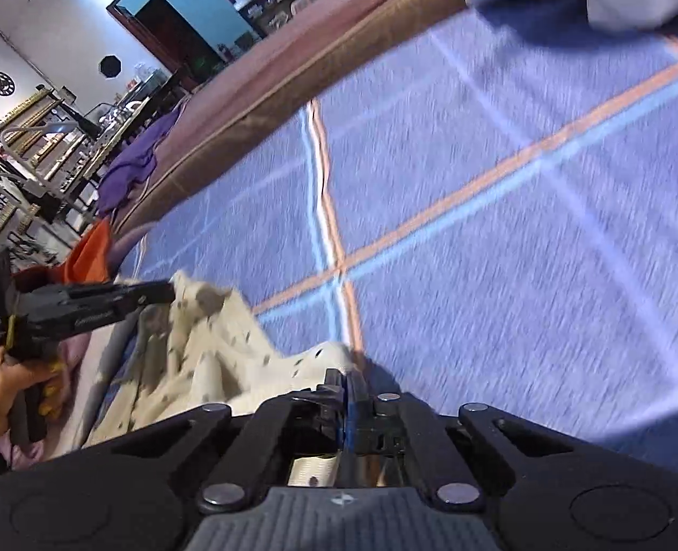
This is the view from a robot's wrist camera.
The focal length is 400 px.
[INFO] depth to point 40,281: 0.521m.
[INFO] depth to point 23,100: 3.355m.
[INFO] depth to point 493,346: 0.191m.
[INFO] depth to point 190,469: 0.063m.
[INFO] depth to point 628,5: 0.203m.
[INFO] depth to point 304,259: 0.322m.
